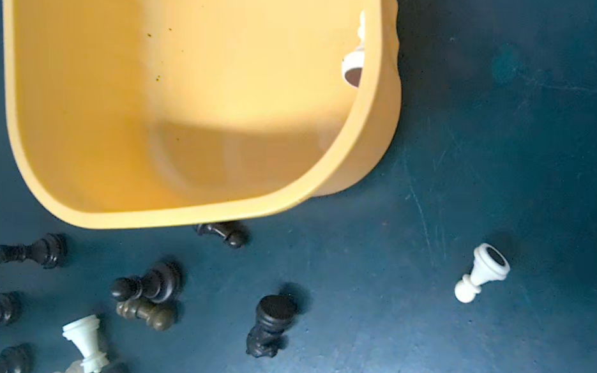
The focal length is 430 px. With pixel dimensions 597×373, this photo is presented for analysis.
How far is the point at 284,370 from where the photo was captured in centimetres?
21.4

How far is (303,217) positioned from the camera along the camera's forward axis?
0.714 ft

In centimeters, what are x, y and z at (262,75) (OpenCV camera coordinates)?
(-1.6, -5.2, 23.1)

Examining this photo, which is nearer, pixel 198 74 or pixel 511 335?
pixel 511 335

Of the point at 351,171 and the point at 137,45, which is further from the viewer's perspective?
the point at 137,45

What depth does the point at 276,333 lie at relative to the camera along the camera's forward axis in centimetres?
20.8

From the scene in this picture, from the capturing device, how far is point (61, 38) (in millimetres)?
223

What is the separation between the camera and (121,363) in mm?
263

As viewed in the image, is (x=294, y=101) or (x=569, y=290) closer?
(x=569, y=290)

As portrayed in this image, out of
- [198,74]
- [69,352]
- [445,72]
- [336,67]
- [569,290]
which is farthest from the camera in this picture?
[69,352]

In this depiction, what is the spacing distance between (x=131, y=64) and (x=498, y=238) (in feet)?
0.671

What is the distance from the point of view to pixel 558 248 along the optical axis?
161 mm

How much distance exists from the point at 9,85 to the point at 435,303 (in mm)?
199

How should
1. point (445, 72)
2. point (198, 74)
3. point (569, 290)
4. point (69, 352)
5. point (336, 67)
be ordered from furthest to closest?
point (69, 352) → point (198, 74) → point (336, 67) → point (445, 72) → point (569, 290)

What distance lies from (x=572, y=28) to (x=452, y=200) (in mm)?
83

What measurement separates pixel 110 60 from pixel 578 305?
0.804ft

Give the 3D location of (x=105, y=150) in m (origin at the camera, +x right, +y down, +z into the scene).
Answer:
(-0.089, -0.015, 0.227)

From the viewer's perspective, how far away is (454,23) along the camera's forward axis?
0.191 meters

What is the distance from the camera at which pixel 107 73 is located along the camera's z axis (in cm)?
24.0

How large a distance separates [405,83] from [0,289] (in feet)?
0.945

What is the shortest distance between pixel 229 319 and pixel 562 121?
0.603 feet

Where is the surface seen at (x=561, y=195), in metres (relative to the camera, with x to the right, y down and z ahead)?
(0.110, 0.003, 0.163)

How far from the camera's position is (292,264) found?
218 millimetres
